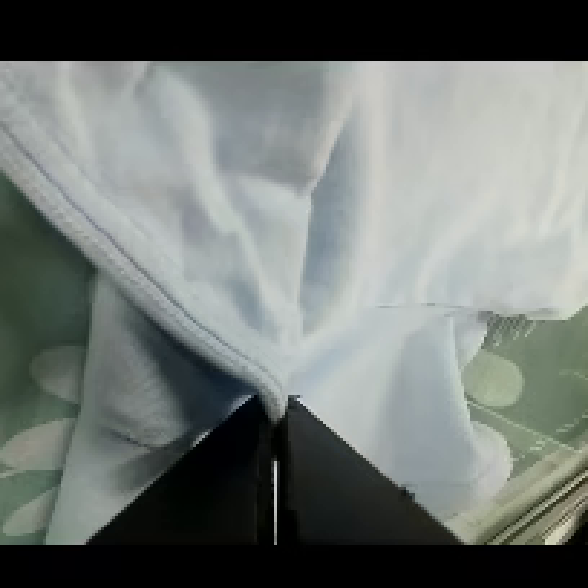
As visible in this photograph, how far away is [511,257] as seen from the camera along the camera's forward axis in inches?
9.71

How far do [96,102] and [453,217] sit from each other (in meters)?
0.125

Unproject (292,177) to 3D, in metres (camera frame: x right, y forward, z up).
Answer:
(0.000, 0.154, 0.026)

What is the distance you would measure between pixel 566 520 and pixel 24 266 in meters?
0.521

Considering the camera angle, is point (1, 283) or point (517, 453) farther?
point (517, 453)

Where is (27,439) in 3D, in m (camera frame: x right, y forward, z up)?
(-0.057, 0.147, -0.031)

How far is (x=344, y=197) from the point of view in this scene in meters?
0.171

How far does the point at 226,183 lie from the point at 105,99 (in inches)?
1.24

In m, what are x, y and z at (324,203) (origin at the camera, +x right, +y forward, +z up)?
(0.007, 0.170, 0.022)

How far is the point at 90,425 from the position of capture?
0.153m

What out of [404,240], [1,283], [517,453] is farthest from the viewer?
[517,453]

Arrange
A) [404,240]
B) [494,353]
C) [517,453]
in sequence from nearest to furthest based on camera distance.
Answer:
[404,240] → [494,353] → [517,453]

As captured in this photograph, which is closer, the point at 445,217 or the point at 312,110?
the point at 312,110

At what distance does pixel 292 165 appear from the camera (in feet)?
0.501

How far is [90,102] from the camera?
0.122 meters

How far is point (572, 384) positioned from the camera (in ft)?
1.310

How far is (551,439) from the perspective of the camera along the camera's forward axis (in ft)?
1.382

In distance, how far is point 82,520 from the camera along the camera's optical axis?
6.49 inches

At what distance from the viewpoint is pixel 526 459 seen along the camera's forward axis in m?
0.405

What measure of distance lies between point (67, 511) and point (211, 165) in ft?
0.292

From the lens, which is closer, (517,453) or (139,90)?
(139,90)

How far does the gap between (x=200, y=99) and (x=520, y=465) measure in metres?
0.335

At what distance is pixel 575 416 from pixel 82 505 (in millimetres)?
353
